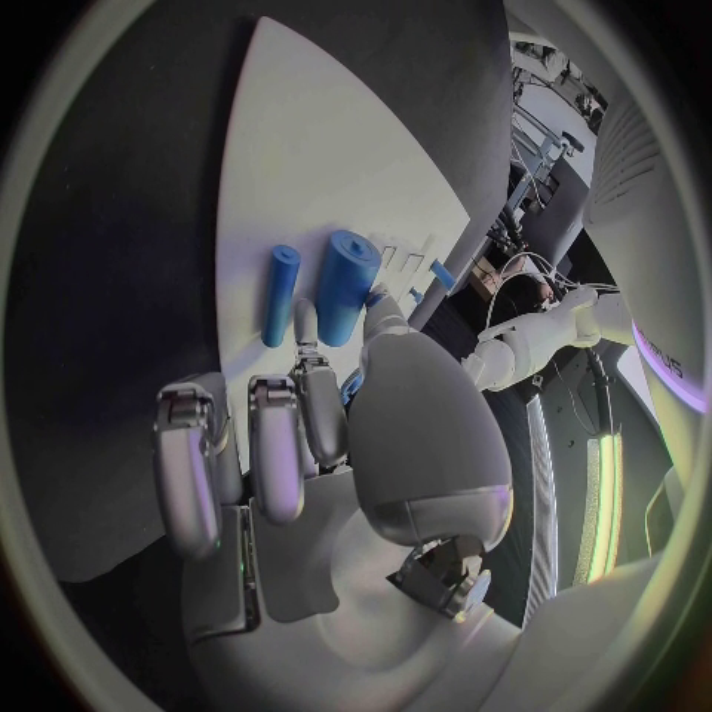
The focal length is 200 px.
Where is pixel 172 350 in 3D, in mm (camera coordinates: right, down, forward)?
(-94, -2, 80)

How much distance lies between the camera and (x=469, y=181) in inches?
7.73

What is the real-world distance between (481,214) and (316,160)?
437 millimetres

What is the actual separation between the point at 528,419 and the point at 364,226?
11.022ft

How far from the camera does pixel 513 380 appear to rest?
1.117 ft

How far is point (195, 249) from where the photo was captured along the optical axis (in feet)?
0.209

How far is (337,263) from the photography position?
103mm

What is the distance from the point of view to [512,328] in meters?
0.350

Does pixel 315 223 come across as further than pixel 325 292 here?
No

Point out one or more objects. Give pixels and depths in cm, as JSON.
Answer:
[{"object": "thin cylinder", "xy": [282, 294], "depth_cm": 9.5}, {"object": "board", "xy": [295, 165], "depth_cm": 6.8}, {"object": "thicker cylinder", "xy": [346, 287], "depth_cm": 10.9}]

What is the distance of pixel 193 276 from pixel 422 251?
228 millimetres

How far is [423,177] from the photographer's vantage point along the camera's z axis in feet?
0.427

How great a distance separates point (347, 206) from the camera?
0.104 metres

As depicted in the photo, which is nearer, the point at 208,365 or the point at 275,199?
the point at 275,199

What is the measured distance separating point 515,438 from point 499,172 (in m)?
2.320

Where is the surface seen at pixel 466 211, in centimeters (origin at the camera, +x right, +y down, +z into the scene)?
(18.3, -18.5, 25.6)

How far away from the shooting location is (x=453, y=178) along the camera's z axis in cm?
16.4

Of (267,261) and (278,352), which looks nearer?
(267,261)
